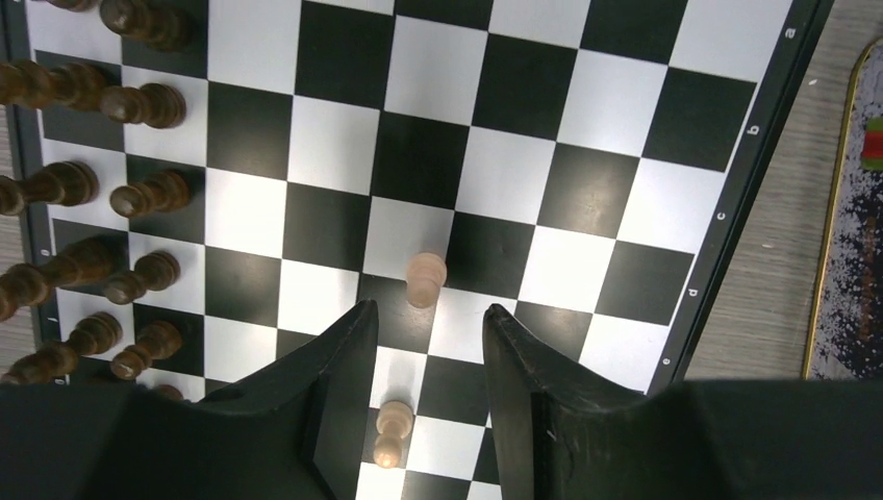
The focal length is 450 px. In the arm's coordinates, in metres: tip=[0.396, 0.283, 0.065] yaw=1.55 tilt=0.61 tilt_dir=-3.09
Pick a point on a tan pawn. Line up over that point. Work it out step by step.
Tan pawn: pixel (427, 270)
Where the gripper would land: (429, 295)
Gap right in the image ≈ -0.001 m
Gap up in the image ≈ 0.007 m
Image right, in the arm's axes = (cos(yaw), sin(yaw)) = (cos(1.55), sin(1.55)) = (0.021, 1.000)
Image up, in the arm's axes = (-sin(yaw), cos(yaw)) = (-1.000, 0.021)
Move = gap right × image right + gap up × image up = -0.001 × (0.021, 1.000) + 0.007 × (-1.000, 0.021) = (-0.007, -0.001) m
Target = tip + move = (0.396, 0.283) + (-0.007, -0.001) = (0.389, 0.282) m
Distance to move = √((-0.007)² + (-0.001)²) = 0.007 m
Lined up before moving (within 0.02 m)? 0.007 < 0.02, so yes
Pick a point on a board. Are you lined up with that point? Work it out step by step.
Board: pixel (528, 138)
Where the gripper would land: (429, 295)
Gap right in the image ≈ 0.035 m
Gap up in the image ≈ 0.055 m
Image right, in the arm's axes = (cos(yaw), sin(yaw)) = (cos(1.55), sin(1.55)) = (0.021, 1.000)
Image up, in the arm's axes = (-sin(yaw), cos(yaw)) = (-1.000, 0.021)
Move = gap right × image right + gap up × image up = 0.035 × (0.021, 1.000) + 0.055 × (-1.000, 0.021) = (-0.054, 0.036) m
Target = tip + move = (0.396, 0.283) + (-0.054, 0.036) = (0.342, 0.319) m
Distance to move = √((-0.054)² + 0.036²) = 0.065 m
Lined up (within 0.02 m)? 0.065 ≥ 0.02, so no
